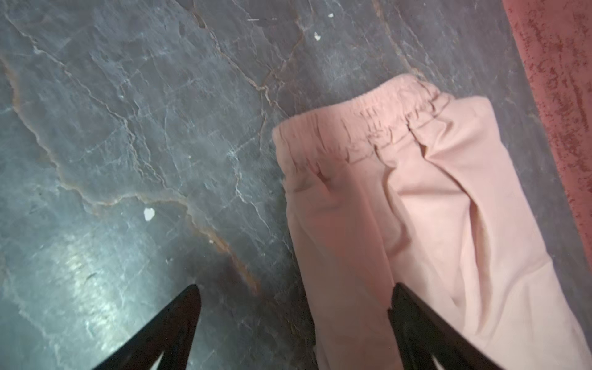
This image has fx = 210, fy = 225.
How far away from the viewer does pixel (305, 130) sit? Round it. around 14 centimeters
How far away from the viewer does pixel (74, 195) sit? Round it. around 11 centimeters
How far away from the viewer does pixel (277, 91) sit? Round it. around 16 centimeters
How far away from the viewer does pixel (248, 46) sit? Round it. around 16 centimeters
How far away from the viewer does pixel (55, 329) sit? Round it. around 10 centimeters
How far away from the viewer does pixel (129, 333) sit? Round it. around 11 centimeters
